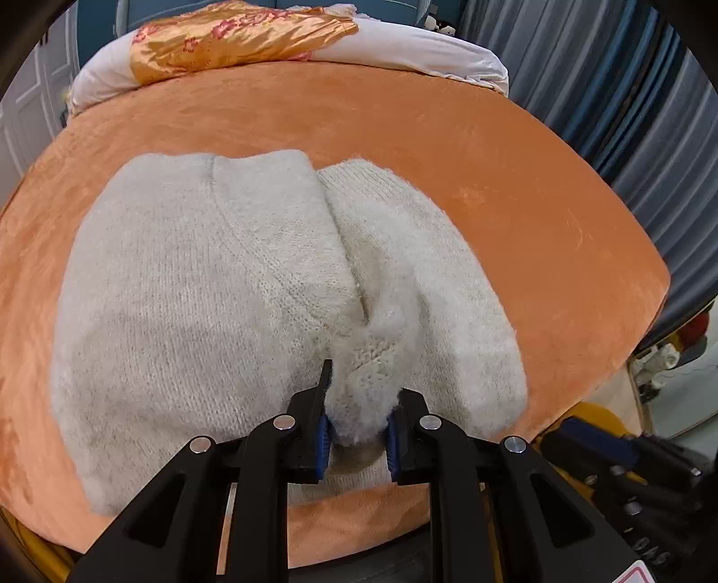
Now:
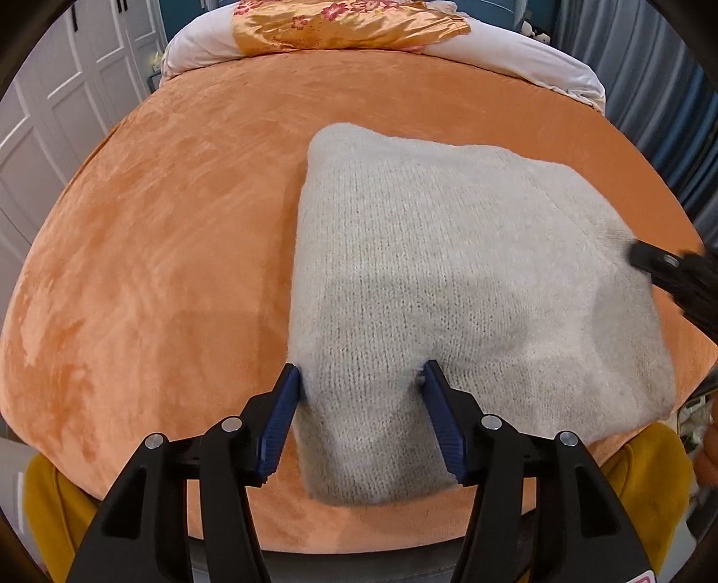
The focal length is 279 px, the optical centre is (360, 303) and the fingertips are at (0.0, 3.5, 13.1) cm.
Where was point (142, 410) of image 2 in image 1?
[49, 453]
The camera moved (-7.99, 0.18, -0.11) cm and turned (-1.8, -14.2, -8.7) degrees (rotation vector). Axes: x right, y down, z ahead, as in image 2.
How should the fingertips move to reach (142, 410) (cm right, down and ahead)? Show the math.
Match in image 1: (49, 453)
Lens distortion: too large to triangulate
Depth ~ 14.7 cm
Right of the camera ~ -16.2 cm
Down from the camera ~ 8.0 cm
From the fingertips = (right, down, depth) - fingertips = (-16.2, 8.0, 14.7) - (0.0, 3.5, 13.1) = (-16.2, 4.5, 1.6) cm
Between the fingers? no
